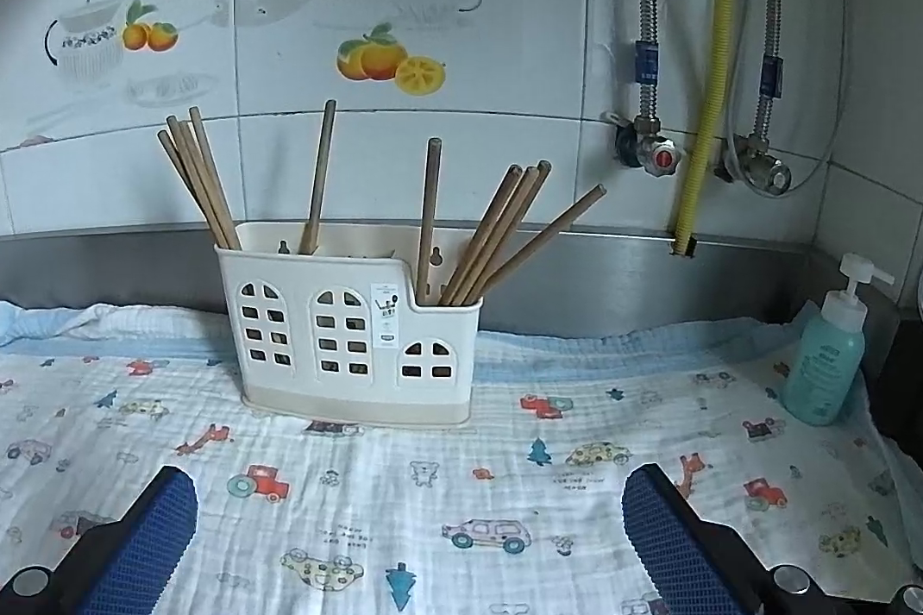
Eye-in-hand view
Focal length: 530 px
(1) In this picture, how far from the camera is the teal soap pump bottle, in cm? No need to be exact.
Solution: 36 centimetres
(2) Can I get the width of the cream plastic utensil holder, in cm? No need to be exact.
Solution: 19 centimetres
